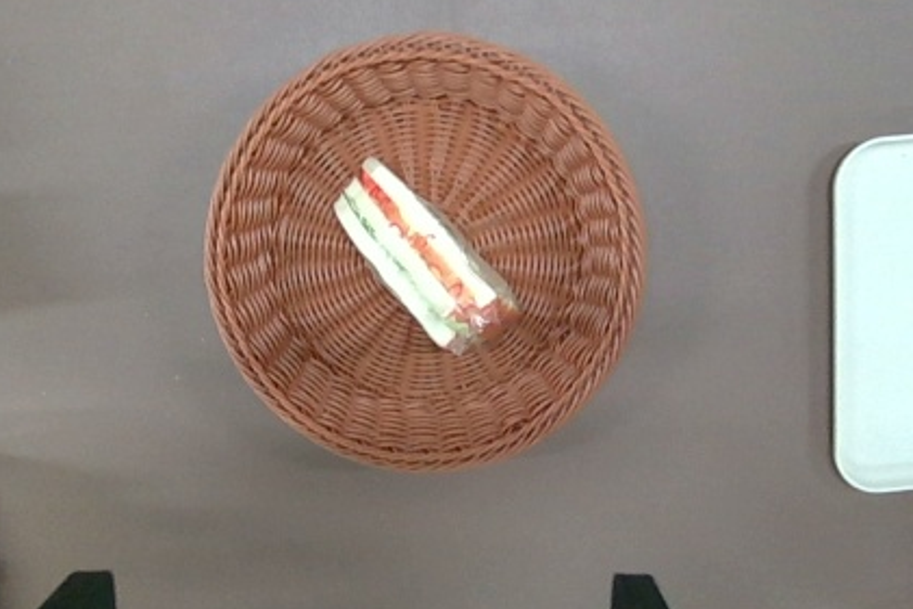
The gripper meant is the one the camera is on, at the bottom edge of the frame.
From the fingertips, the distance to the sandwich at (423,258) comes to 14.2 in.
